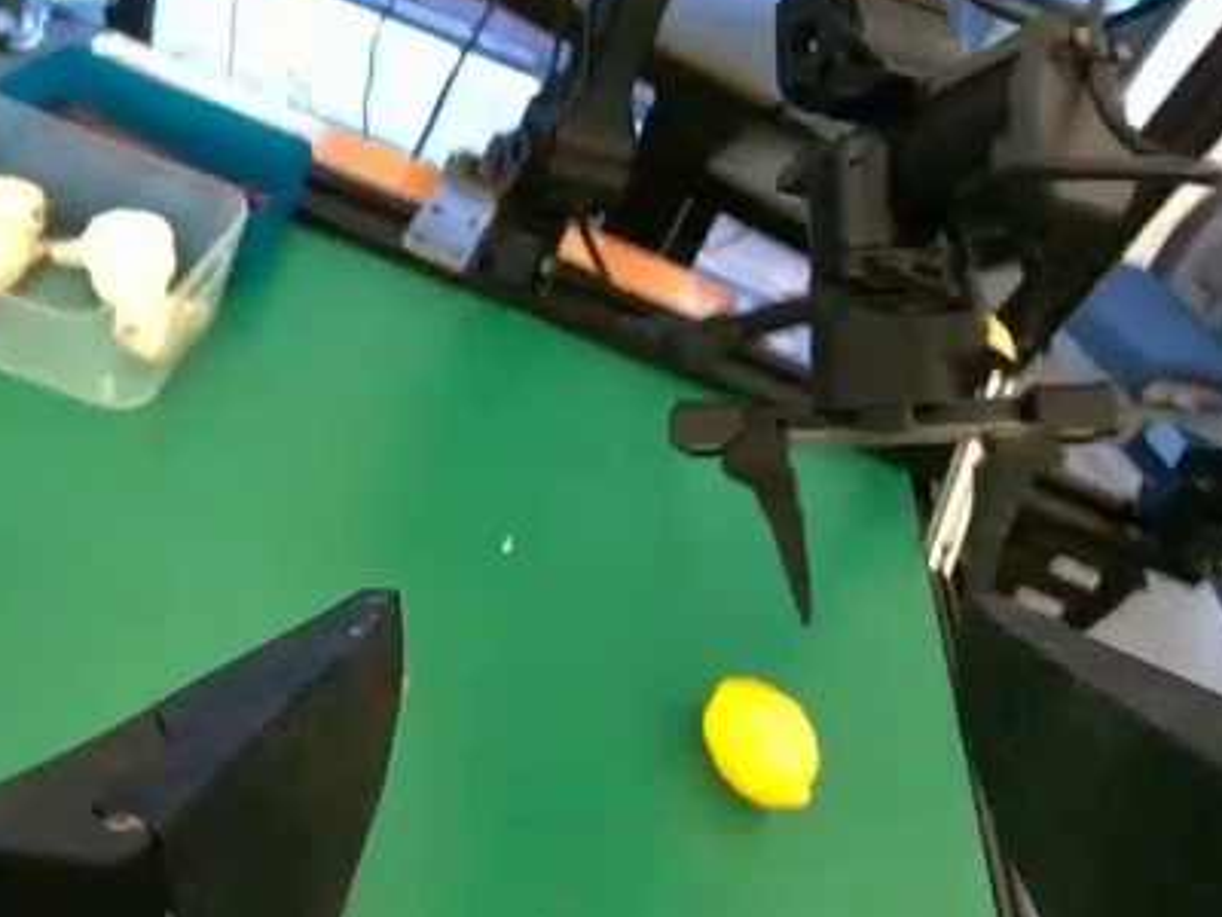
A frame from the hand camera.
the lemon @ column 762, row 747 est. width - 6 cm
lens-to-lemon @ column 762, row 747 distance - 50 cm
